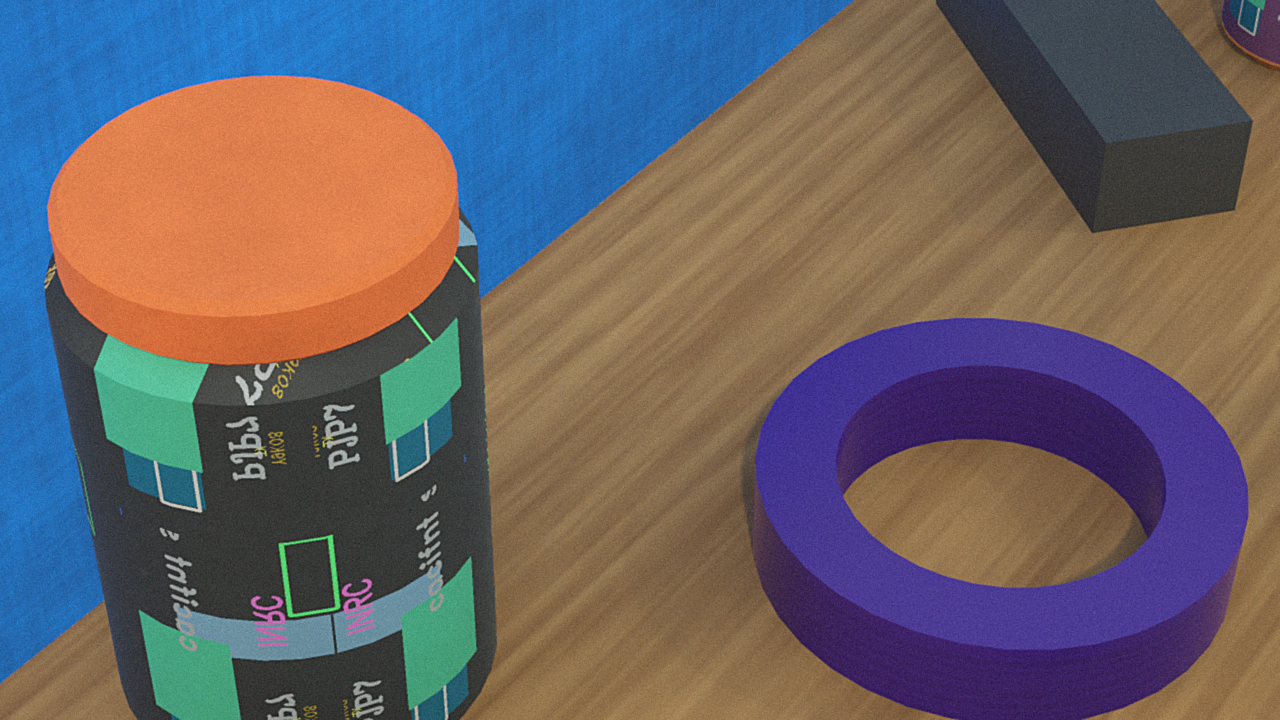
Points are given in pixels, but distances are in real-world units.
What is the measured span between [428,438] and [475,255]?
37mm

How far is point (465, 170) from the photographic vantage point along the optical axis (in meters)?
0.941

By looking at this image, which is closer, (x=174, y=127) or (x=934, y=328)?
(x=174, y=127)

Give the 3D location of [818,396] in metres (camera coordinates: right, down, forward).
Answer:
(0.043, 0.009, 0.570)

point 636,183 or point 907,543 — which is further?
point 636,183

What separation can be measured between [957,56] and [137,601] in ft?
1.149

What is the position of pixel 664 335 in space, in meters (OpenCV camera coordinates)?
(0.006, -0.006, 0.626)

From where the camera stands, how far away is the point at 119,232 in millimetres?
439

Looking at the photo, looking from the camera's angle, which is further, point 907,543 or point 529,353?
point 529,353

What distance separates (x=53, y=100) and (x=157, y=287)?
1.077 feet

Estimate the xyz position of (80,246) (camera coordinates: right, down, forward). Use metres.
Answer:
(-0.103, -0.021, 0.436)

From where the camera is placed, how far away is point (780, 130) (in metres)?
0.699

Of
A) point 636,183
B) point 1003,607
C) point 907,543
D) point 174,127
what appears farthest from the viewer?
point 636,183

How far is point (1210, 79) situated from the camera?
0.666 meters

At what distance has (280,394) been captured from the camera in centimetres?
43.3

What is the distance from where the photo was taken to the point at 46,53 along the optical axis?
72.4 centimetres

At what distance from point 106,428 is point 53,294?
28 mm

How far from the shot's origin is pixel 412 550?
18.58 inches

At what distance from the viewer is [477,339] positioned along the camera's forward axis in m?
0.470

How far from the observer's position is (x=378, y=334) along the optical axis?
441mm

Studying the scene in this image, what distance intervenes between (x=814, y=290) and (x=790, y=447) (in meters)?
0.094

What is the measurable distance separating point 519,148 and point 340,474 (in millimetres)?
531

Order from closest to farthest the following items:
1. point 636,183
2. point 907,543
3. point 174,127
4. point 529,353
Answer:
point 174,127 → point 907,543 → point 529,353 → point 636,183
